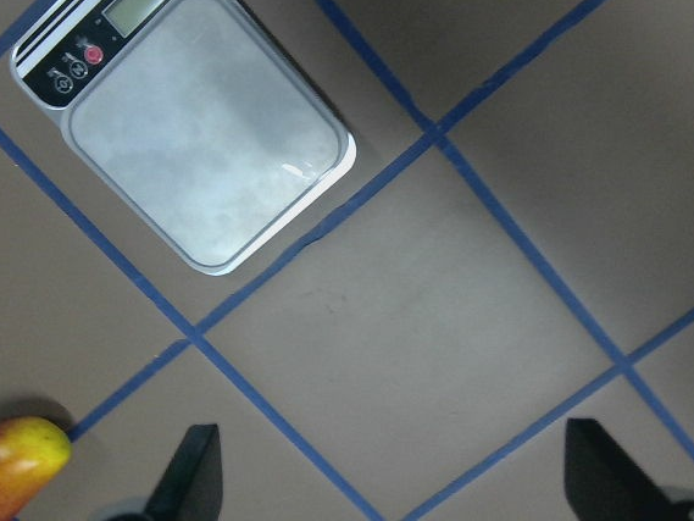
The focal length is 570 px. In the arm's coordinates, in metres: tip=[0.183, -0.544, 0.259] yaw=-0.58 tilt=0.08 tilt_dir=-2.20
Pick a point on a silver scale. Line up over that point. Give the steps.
Silver scale: at (159, 76)
Where the gripper would land: (364, 238)
Gap right in the picture: about -0.130 m
Gap up in the picture: about 0.117 m
Picture right, in the arm's axes = (cos(yaw), sin(yaw)) = (cos(-0.58), sin(-0.58)) = (0.836, -0.548)
Picture up, in the arm's axes = (-sin(yaw), cos(yaw)) = (0.548, 0.836)
Move = gap right * picture right + gap up * picture up = -0.130 * (0.836, -0.548) + 0.117 * (0.548, 0.836) = (-0.045, 0.169) m
New position = tip + move = (0.183, -0.544) + (-0.045, 0.169) = (0.138, -0.375) m
Distance to move = sqrt((-0.045)^2 + 0.169^2) = 0.175 m
Lined up before the move (within 0.02 m)? 0.175 >= 0.02, so no
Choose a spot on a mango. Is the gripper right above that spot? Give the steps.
Mango: at (12, 460)
Where the gripper would land: (364, 238)
Gap right in the picture: about -0.259 m
Gap up in the picture: about -0.149 m
Picture right, in the arm's axes = (cos(yaw), sin(yaw)) = (cos(-0.58), sin(-0.58)) = (0.836, -0.548)
Picture up, in the arm's axes = (-sin(yaw), cos(yaw)) = (0.548, 0.836)
Move = gap right * picture right + gap up * picture up = -0.259 * (0.836, -0.548) + (-0.149) * (0.548, 0.836) = (-0.298, 0.017) m
New position = tip + move = (0.183, -0.544) + (-0.298, 0.017) = (-0.115, -0.527) m
Distance to move = sqrt((-0.298)^2 + 0.017^2) = 0.298 m
Lined up (within 0.02 m)? 0.298 >= 0.02, so no
